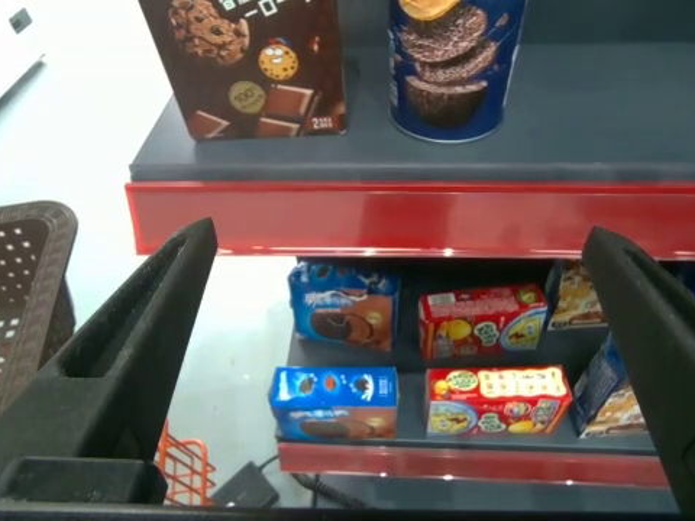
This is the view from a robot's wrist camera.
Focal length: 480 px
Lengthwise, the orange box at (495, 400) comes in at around six inches.
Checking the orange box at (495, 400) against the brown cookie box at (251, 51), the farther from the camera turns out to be the orange box.
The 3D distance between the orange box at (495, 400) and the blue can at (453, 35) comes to fourteen inches.
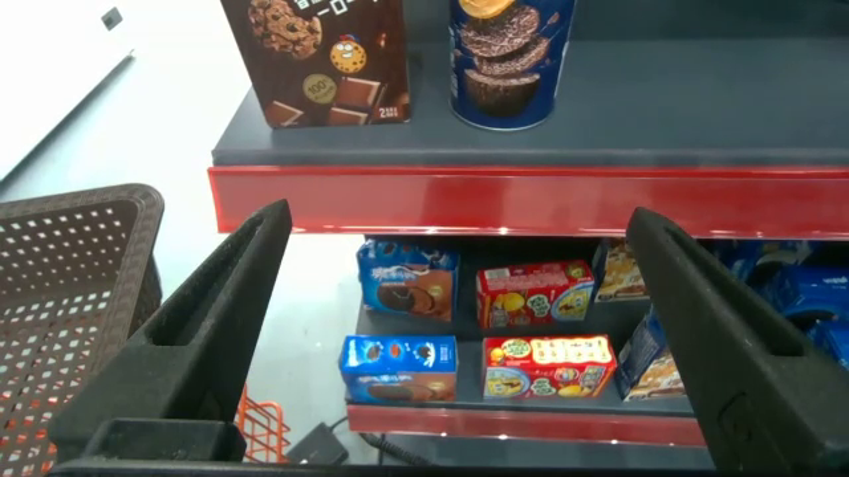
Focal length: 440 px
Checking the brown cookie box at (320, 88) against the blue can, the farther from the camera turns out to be the brown cookie box.
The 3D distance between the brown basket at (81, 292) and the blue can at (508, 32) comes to fourteen inches.
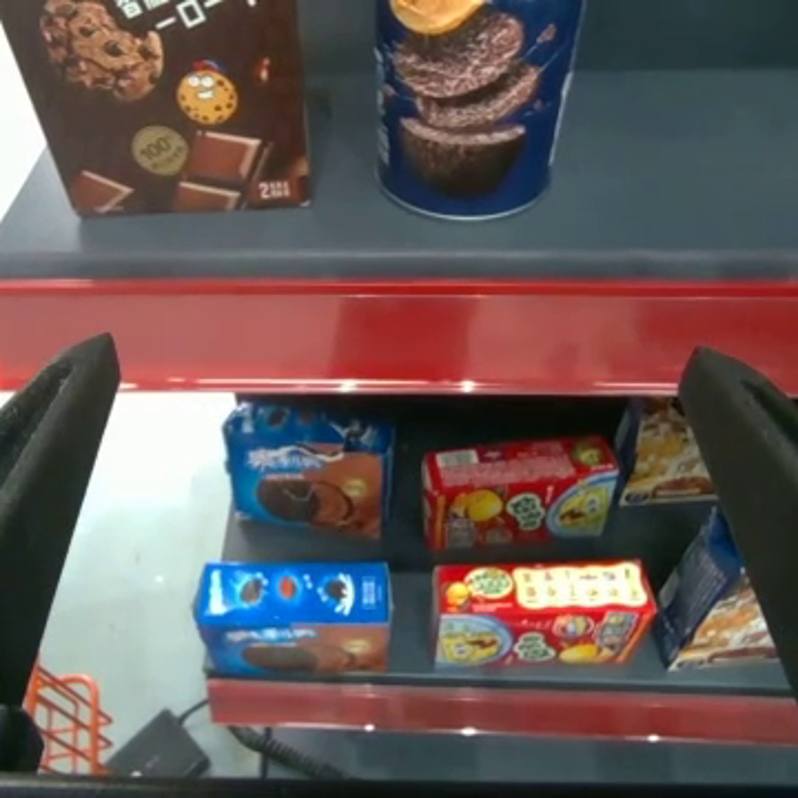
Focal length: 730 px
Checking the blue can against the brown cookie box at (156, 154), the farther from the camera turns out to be the brown cookie box.
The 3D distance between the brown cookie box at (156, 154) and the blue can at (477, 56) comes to four inches.
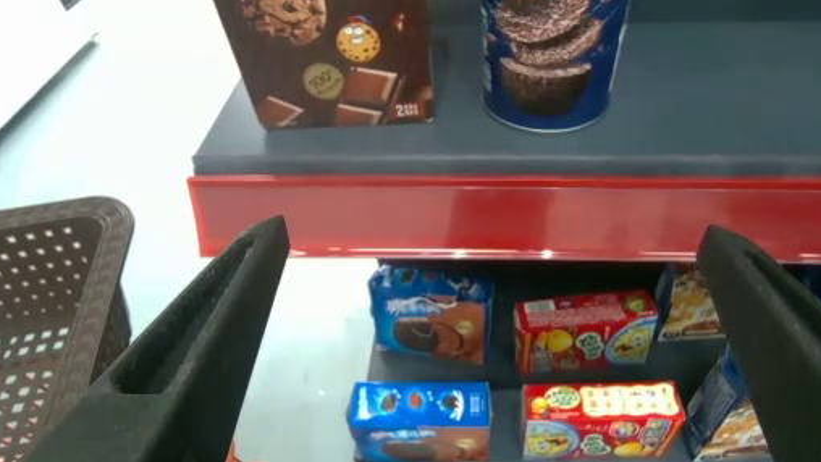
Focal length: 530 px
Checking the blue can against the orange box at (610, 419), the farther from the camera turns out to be the orange box.
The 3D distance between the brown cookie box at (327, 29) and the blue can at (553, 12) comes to four inches.
